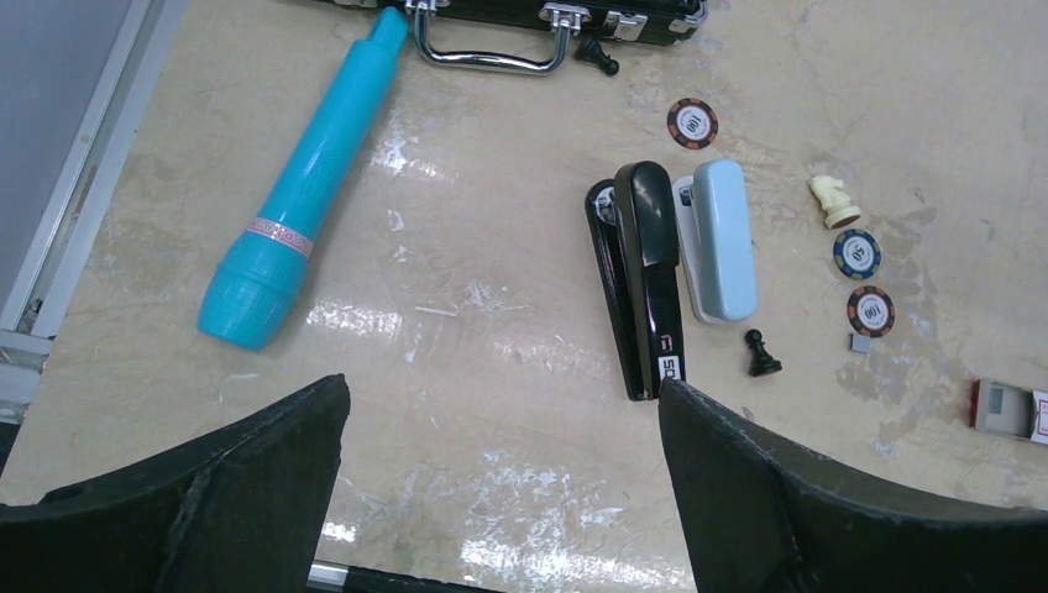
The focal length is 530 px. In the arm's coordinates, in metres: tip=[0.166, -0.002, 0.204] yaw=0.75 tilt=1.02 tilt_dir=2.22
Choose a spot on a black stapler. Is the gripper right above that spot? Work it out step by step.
Black stapler: pixel (630, 215)
Where the gripper would land: (466, 390)
Gap right in the image ≈ 0.090 m
Gap up in the image ≈ 0.101 m
Image right, in the arm's axes = (cos(yaw), sin(yaw)) = (cos(0.75), sin(0.75)) = (0.732, 0.682)
Image up, in the arm's axes = (-sin(yaw), cos(yaw)) = (-0.682, 0.732)
Move = gap right × image right + gap up × image up = 0.090 × (0.732, 0.682) + 0.101 × (-0.682, 0.732) = (-0.003, 0.135) m
Goal = tip + move = (0.166, -0.002) + (-0.003, 0.135) = (0.163, 0.133) m
Length of the move = √((-0.003)² + 0.135²) = 0.135 m
Lined up (within 0.02 m)? 0.135 ≥ 0.02, so no
